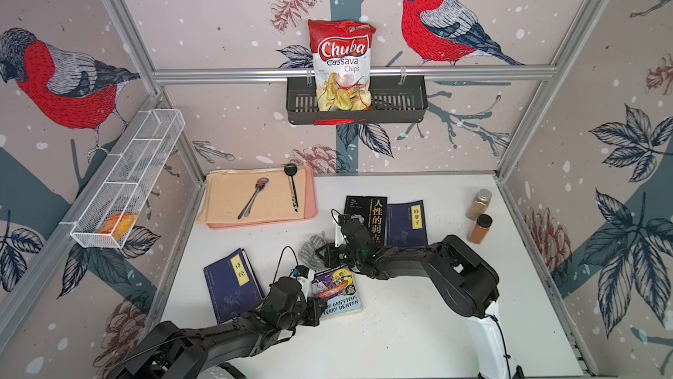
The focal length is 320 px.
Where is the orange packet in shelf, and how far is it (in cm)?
(120, 227), 67.7 cm
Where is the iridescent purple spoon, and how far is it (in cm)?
(261, 182), 120.4 cm
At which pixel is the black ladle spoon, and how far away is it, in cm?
(290, 170), 124.4 cm
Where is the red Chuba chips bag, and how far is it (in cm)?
(341, 50), 83.0 cm
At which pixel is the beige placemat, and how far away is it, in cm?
(248, 194), 116.4 cm
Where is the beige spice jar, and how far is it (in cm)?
(479, 204), 103.4 cm
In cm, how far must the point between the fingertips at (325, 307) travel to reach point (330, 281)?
7.9
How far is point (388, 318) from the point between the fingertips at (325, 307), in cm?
17.9
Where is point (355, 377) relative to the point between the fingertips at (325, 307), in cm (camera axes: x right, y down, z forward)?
7.7, 14.4, -9.2
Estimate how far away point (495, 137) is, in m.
1.197
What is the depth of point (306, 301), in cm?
79.5
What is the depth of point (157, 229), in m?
0.988
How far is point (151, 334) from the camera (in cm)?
46.7
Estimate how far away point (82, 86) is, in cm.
72.5
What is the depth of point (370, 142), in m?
1.200
